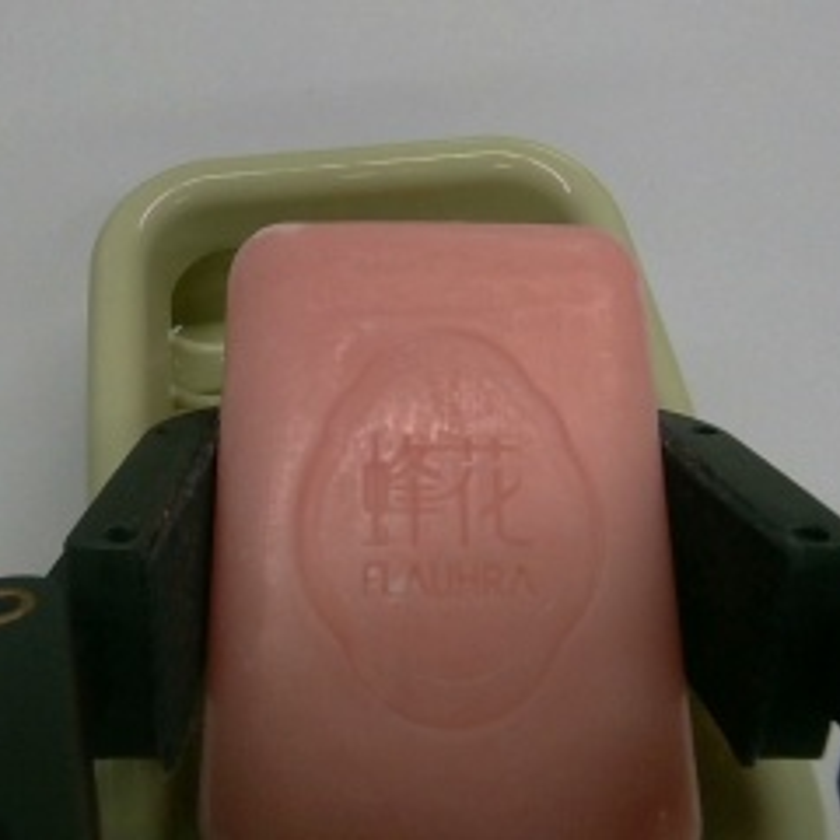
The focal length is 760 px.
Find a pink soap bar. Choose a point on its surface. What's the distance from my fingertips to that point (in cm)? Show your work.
Where the fingertips would meet: pixel (411, 470), depth ≈ 11.4 cm
Pink soap bar: pixel (446, 687), depth ≈ 7.4 cm
Forward = object depth − fingertip depth = 7.4 − 11.4 = -4.0 cm
Right of the fingertips ≈ 0.0 cm
Down from the fingertips ≈ 1.9 cm
Total distance = √(forward² + right² + down²) = √((-4.0)² + 0.0² + 1.9²) = 4.4 cm
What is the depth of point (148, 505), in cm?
7.4
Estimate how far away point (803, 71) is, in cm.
17.8
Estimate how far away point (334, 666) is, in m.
0.075
